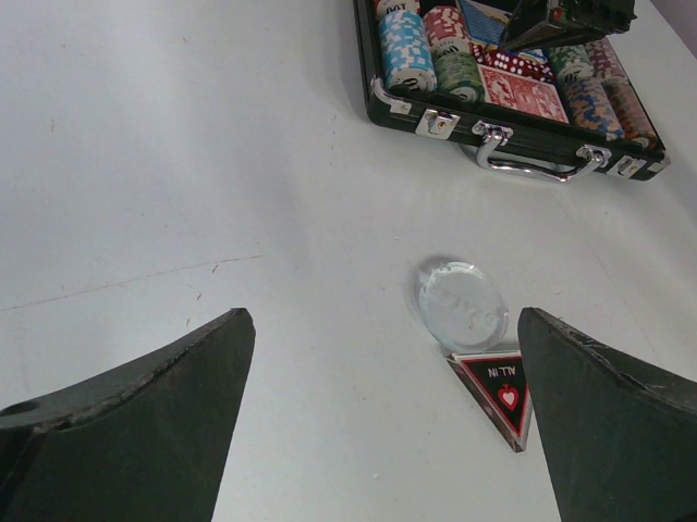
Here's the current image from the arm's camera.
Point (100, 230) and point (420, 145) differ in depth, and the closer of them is point (100, 230).
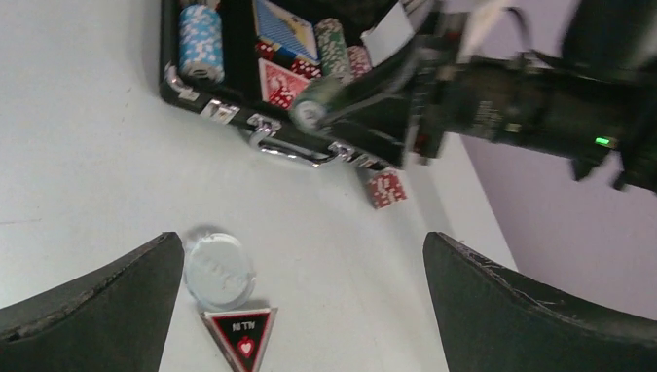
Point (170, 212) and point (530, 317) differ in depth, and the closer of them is point (530, 317).
